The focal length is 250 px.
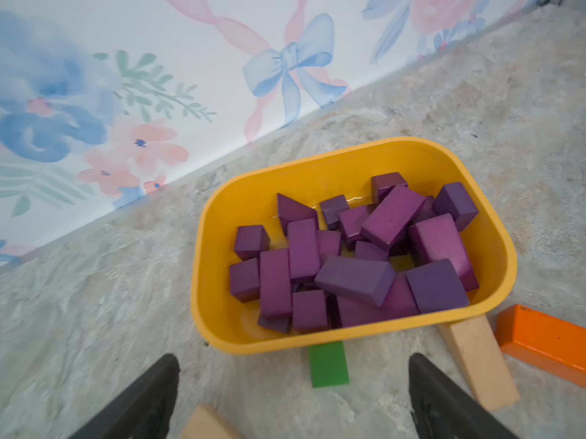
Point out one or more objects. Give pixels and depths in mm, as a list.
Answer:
- storage bin (221, 213): 259 mm

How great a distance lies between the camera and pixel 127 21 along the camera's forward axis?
0.26 metres

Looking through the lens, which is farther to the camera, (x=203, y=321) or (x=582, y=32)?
(x=582, y=32)

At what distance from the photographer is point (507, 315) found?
0.19m

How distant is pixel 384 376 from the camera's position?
200 mm

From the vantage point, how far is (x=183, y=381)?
229 mm

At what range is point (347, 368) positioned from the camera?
0.20m

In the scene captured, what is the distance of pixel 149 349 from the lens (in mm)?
252

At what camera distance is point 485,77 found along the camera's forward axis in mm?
361

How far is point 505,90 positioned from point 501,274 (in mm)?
305

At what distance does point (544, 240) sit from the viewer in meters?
0.23

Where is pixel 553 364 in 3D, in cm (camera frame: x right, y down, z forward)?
(18.1, 9.5, 16.8)

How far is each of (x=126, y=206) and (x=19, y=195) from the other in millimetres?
119

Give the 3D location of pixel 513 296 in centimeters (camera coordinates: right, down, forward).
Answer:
(19.2, 6.2, 21.2)

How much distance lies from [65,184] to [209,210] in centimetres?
25.3

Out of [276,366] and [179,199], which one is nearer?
[276,366]

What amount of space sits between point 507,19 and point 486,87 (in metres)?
0.22

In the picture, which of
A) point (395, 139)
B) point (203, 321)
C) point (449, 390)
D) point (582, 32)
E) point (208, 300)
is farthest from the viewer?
point (582, 32)
